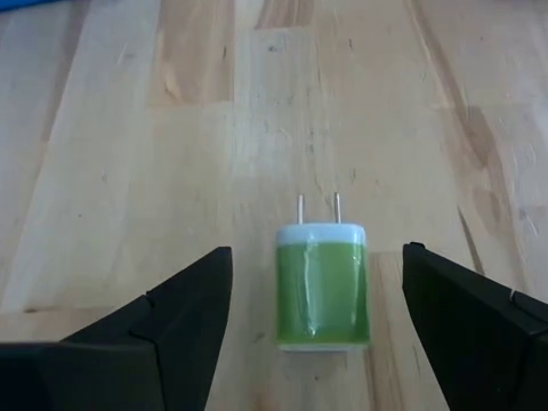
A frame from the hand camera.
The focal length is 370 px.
<question>what is the distance from camera to the surface at [279, 357] minus the distance to the surface at [307, 319]
I need it in cm.</question>
<answer>2.1 centimeters</answer>
<question>camera distance: the surface at [355, 284] less than the surface at [304, 35]?
A. No B. Yes</question>
<answer>B</answer>
<question>Checking: how far is the surface at [276, 352] from my camera right now?
A. 23.8 centimeters B. 12.6 centimeters</question>
<answer>B</answer>
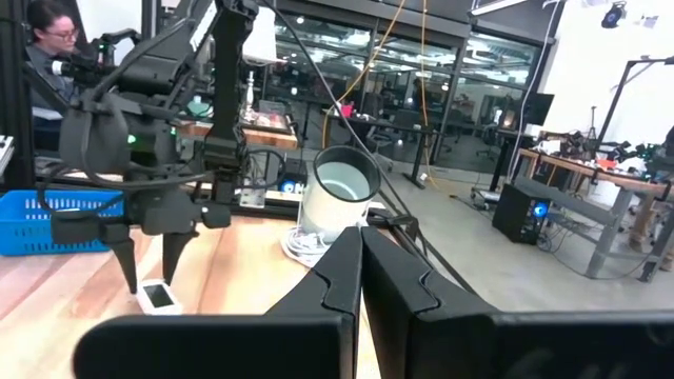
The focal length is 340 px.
<question>what is the distance from camera to the surface at [473, 226] minus the distance to the surface at [591, 308]
A. 87.1 centimeters B. 124.7 centimeters</question>
<answer>B</answer>
<question>camera distance: the surface at [586, 32] less than the surface at [198, 124]?
A. No B. Yes</question>
<answer>A</answer>
<question>Checking: how far is the surface at [538, 305] from my camera right now?
A. 229.1 centimeters B. 28.1 centimeters C. 113.8 centimeters D. 56.6 centimeters</question>
<answer>A</answer>
